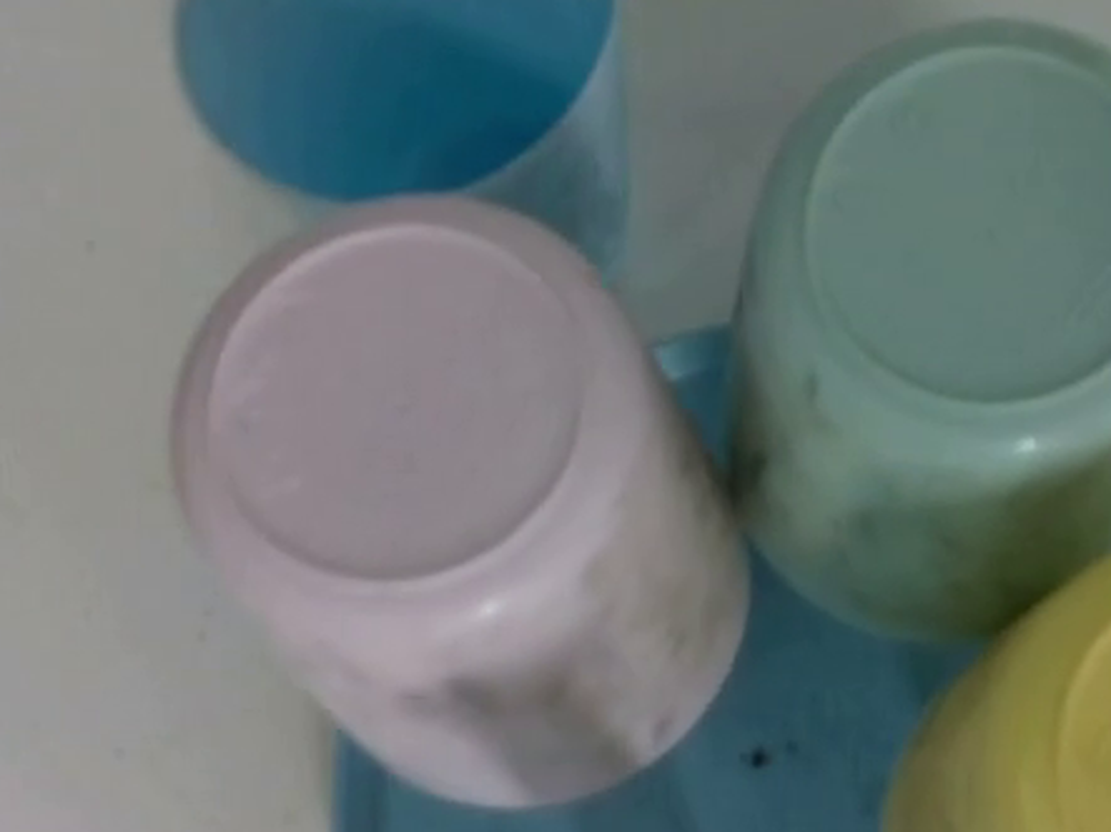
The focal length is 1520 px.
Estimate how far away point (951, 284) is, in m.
0.189
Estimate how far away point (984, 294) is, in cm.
18.9
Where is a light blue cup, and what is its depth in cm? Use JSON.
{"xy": [367, 63], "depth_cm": 32.1}
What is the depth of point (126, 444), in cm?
34.5
